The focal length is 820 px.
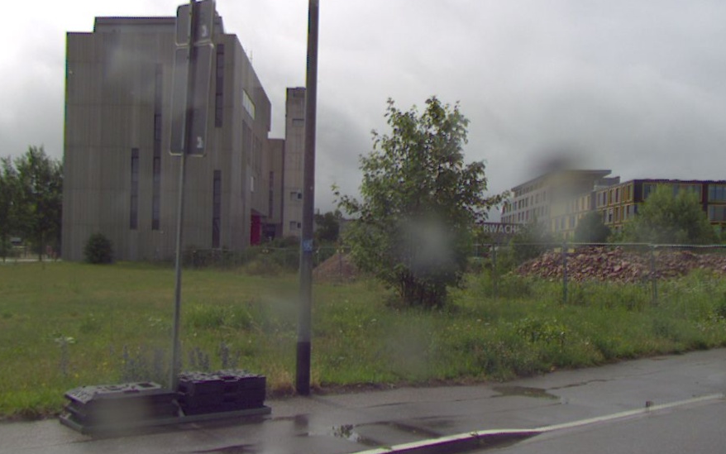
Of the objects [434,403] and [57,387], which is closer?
[57,387]

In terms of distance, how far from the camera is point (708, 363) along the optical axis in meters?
13.0

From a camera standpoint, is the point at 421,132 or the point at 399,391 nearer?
the point at 399,391

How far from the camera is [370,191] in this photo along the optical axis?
19.9m

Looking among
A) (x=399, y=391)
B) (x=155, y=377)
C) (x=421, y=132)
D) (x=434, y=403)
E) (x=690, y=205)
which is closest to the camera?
(x=155, y=377)

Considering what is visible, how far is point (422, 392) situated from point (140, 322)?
833 centimetres

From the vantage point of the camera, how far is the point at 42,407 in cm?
690

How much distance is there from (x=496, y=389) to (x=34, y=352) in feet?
20.0

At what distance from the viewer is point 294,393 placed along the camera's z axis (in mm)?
8404

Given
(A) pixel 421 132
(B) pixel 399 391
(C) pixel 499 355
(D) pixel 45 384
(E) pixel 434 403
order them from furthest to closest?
1. (A) pixel 421 132
2. (C) pixel 499 355
3. (B) pixel 399 391
4. (E) pixel 434 403
5. (D) pixel 45 384

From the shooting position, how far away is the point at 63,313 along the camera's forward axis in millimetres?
18710

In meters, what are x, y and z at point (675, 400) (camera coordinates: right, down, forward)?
(3.60, 1.94, 9.65)

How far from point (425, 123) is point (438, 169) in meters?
1.48

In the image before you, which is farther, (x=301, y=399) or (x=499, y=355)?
(x=499, y=355)

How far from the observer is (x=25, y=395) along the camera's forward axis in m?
6.86

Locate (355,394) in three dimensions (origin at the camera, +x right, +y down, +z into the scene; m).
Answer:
(-0.09, 1.73, 8.76)

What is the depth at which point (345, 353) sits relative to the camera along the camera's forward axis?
1088 cm

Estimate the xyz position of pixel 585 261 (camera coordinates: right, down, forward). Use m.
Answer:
(11.12, 1.70, 42.05)

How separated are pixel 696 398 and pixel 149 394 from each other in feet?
21.5

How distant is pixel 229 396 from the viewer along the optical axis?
722 cm

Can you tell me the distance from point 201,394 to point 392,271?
46.4 feet

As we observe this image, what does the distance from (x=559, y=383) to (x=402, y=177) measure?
39.1 ft

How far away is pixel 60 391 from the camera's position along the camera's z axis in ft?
23.6
